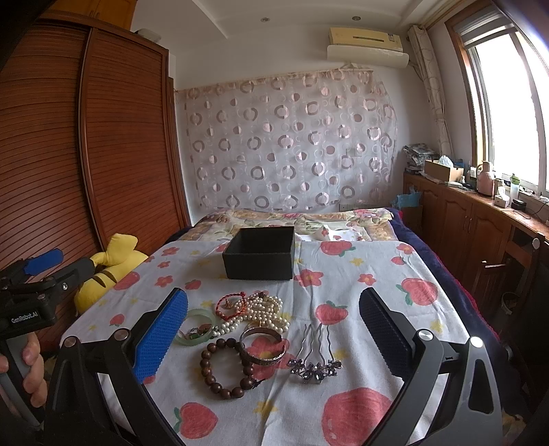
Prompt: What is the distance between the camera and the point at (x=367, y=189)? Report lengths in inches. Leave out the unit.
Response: 80.9

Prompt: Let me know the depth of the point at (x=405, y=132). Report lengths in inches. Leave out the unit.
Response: 69.4

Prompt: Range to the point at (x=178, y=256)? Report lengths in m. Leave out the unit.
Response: 0.514

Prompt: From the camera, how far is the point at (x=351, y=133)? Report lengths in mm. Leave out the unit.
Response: 1875

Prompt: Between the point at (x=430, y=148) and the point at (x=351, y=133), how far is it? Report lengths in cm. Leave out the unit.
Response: 95.8

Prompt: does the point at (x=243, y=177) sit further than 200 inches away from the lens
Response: no

